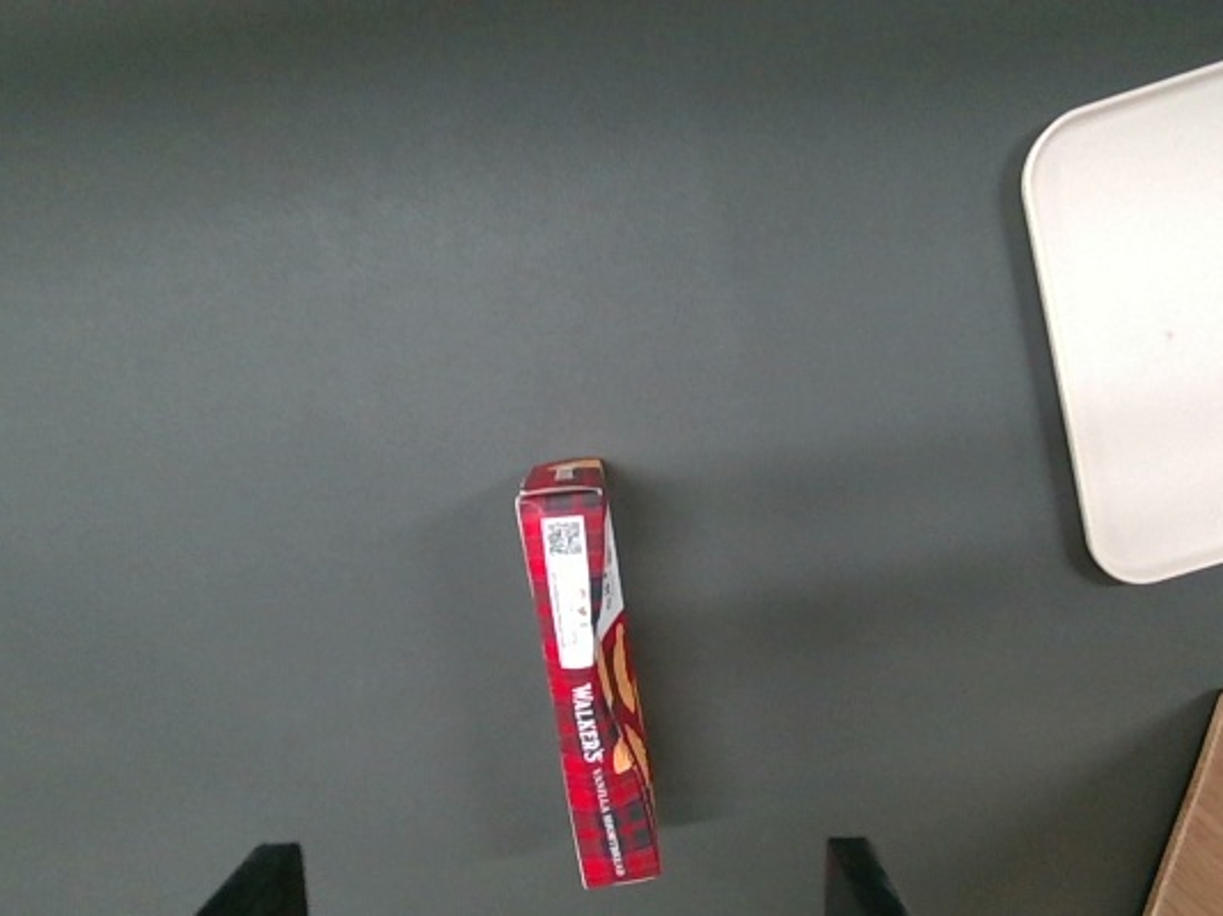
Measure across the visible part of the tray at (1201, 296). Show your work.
Real span: about 27.1 cm
Edges: (1186, 74), (1186, 573)
Span in the image = 573 - 74 = 499 px
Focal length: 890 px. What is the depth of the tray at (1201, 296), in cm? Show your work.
Depth = focal length * real span / span in the image = 890 * 27.1 / 499 = 48.3 cm
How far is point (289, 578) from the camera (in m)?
0.526
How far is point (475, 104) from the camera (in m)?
0.463
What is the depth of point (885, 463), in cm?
51.0
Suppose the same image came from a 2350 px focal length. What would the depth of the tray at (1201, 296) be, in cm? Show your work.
Depth = focal length * real span / span in the image = 2350 * 27.1 / 499 = 127.6 cm
